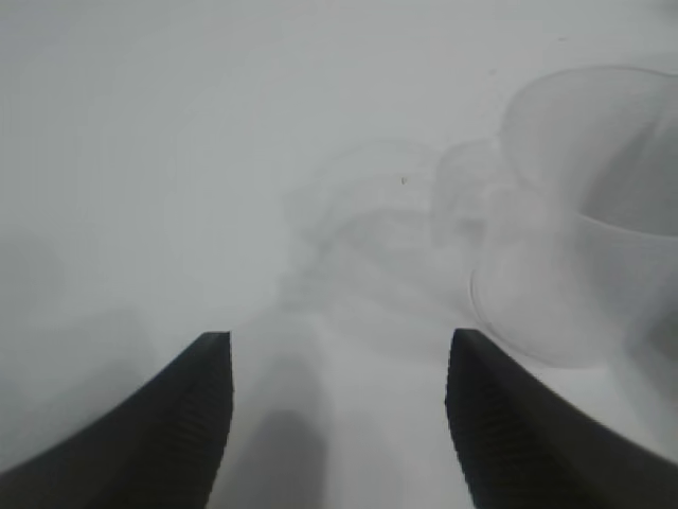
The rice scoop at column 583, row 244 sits 228 mm from the camera.
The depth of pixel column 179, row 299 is 213 mm.
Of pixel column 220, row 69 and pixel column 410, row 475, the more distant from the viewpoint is pixel column 220, row 69.
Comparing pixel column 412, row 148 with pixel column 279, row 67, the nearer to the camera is pixel column 412, row 148.
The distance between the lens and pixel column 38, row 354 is 204 mm.
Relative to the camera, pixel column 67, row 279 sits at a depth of 221 mm.
